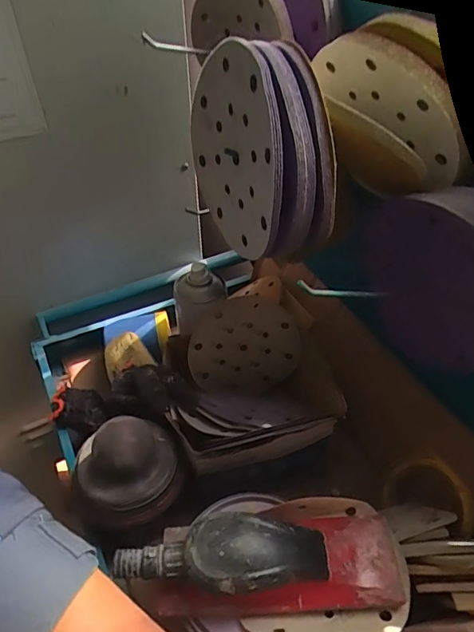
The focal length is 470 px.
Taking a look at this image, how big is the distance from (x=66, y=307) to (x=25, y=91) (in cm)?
31.1

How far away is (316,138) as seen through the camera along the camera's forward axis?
0.278m

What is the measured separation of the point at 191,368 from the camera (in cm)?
57.5

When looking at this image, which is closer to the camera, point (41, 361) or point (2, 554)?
point (2, 554)

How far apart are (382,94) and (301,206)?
0.395 feet

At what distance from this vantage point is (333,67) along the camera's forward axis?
353 mm

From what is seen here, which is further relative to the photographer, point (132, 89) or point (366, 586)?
point (132, 89)

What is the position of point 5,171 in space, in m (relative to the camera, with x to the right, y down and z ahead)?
(-0.302, -0.188, 0.618)

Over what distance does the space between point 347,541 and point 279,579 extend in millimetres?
72

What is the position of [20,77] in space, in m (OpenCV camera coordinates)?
(-0.228, -0.251, 0.499)

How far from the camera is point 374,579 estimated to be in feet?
1.228

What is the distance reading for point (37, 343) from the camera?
2.138 ft

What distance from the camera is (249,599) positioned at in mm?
365

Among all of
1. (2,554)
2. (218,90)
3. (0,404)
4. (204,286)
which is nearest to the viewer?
(2,554)

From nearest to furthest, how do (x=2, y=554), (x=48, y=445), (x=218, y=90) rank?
(x=2, y=554), (x=218, y=90), (x=48, y=445)

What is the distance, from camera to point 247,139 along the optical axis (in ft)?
1.023

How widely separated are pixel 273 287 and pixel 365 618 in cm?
42.8

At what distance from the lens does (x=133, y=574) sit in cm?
37.0

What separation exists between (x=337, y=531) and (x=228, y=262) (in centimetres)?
49.1

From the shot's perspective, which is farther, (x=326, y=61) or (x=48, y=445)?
(x=48, y=445)

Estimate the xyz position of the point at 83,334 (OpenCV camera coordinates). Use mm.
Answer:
(-219, 27, 677)

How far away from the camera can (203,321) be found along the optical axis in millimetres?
550

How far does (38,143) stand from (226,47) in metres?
0.373
